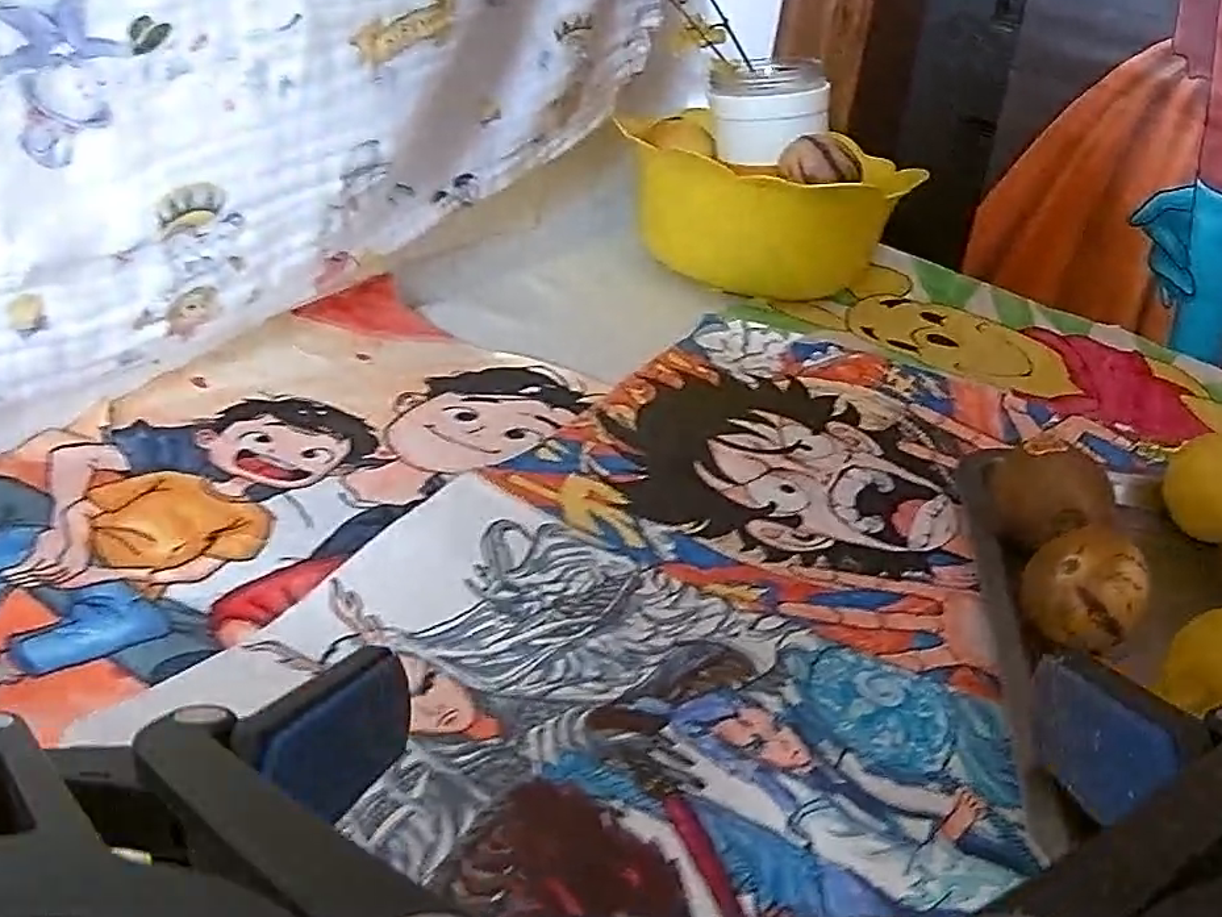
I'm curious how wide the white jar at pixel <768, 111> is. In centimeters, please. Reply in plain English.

The white jar at pixel <768, 111> measures 7.7 cm across.

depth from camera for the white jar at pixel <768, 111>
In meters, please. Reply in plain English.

The depth of the white jar at pixel <768, 111> is 0.605 m.

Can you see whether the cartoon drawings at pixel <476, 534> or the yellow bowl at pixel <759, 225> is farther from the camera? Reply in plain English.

Between the yellow bowl at pixel <759, 225> and the cartoon drawings at pixel <476, 534>, the one that lies farther from the camera is the yellow bowl.

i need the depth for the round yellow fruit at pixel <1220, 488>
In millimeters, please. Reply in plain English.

The round yellow fruit at pixel <1220, 488> sits 422 mm from the camera.

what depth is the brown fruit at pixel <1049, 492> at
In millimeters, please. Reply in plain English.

The z-distance from the camera to the brown fruit at pixel <1049, 492> is 403 mm.

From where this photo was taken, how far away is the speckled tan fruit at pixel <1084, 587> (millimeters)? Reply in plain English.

From the lens, the speckled tan fruit at pixel <1084, 587> is about 339 mm away.

